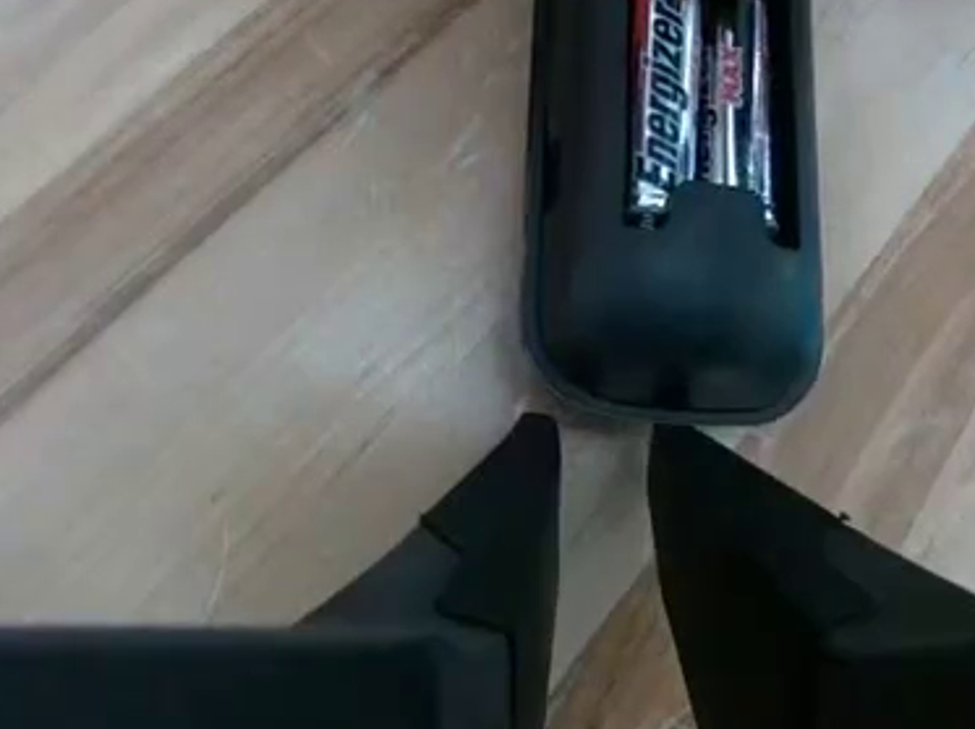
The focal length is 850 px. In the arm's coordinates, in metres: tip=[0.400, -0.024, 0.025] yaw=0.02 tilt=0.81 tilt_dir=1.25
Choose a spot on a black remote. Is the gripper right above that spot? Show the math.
Black remote: at (673, 228)
Going straight down, the gripper lands at: (604, 465)
Error right in the image: about 0.002 m
Error up in the image: about 0.026 m
Image right, in the arm's axes = (cos(yaw), sin(yaw)) = (cos(0.02), sin(0.02)) = (1.000, 0.020)
Image up, in the arm's axes = (-sin(yaw), cos(yaw)) = (-0.020, 1.000)
Move = error right * image right + error up * image up = 0.002 * (1.000, 0.020) + 0.026 * (-0.020, 1.000) = (0.001, 0.026) m
Goal = tip + move = (0.400, -0.024) + (0.001, 0.026) = (0.401, 0.002) m
Length of the move = sqrt(0.001^2 + 0.026^2) = 0.026 m
Lined up (within 0.02 m)? 0.026 >= 0.02, so no
